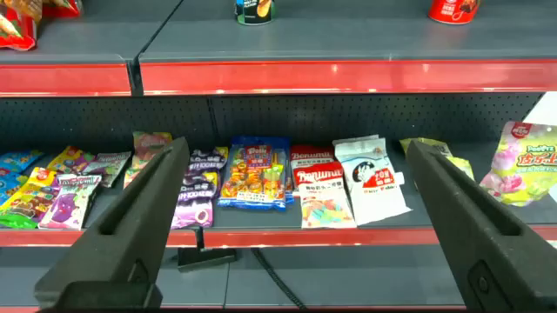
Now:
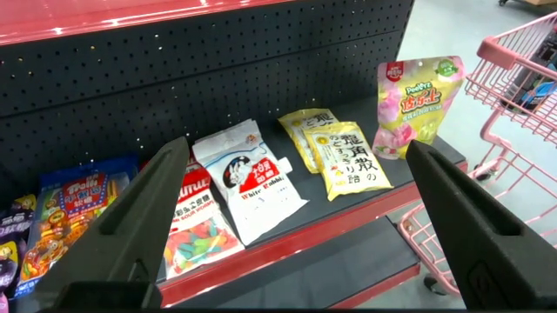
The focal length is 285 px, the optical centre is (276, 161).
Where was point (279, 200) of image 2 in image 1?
[390, 202]
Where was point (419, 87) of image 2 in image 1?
[541, 148]
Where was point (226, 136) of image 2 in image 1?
[360, 144]
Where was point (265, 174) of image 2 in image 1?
[383, 180]
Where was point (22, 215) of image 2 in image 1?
[218, 158]
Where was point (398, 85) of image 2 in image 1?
[520, 142]
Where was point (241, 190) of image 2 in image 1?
[364, 186]
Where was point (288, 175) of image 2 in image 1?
[400, 186]
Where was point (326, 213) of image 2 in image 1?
[423, 223]
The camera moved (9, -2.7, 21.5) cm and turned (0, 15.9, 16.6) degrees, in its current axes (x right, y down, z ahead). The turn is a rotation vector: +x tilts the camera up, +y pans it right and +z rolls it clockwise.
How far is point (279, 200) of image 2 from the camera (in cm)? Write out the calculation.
In image 1: (390, 202)
Lens distortion: small
Corrected for the turn = (390, 202) rotated by (0, -15.9, -16.6) degrees = (313, 178)
Parallax in x = 313 - 279 = 34 px
Pixels from centre = 313 - 276 = 37 px
Depth = (focal length · move right - pixels from centre · move ahead) / parallax = (285 · 9 - 37 · 21.5) / 34 = (2565 - 795.5) / 34 = 1769.5 / 34 = 52.0 cm
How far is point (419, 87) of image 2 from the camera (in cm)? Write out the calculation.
In image 1: (541, 148)
Lens distortion: small
Corrected for the turn = (541, 148) rotated by (0, -15.9, -16.6) degrees = (411, 98)
Parallax in y = 98 - 87 = 11 px
Pixels from centre = 98 - 161 = -63 px
Depth = (focal length · move down - pixels from centre · move ahead) / parallax = (285 · (-2.7) - (-63) · 21.5) / 11 = (-769.5 - (-1354.5)) / 11 = 585 / 11 = 53.2 cm
